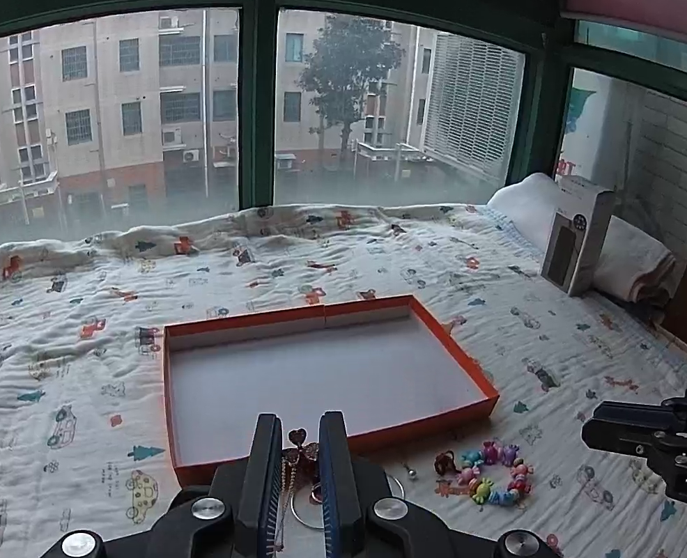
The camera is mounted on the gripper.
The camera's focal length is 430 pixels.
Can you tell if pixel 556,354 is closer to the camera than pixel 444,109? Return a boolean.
True
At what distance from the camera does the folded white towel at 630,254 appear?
Roughly 0.643 meters from the viewpoint.
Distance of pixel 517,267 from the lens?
Estimated at 0.696 meters.
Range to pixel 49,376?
Somewhere near 0.377 meters.
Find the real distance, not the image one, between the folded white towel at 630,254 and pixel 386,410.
I'd say 0.565 meters.
